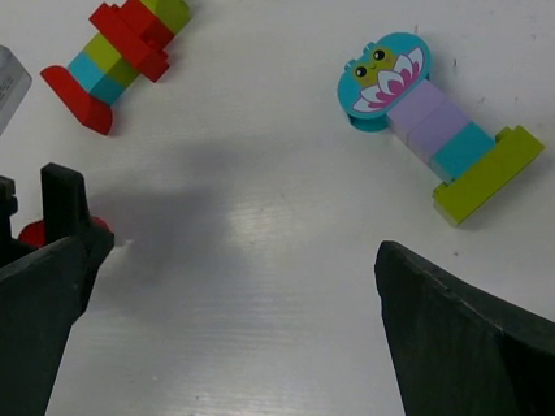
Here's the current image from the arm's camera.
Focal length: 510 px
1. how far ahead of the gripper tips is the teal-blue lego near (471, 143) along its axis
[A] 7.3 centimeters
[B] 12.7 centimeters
[B] 12.7 centimeters
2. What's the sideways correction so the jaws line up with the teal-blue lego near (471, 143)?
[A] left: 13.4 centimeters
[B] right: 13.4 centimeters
[B] right: 13.4 centimeters
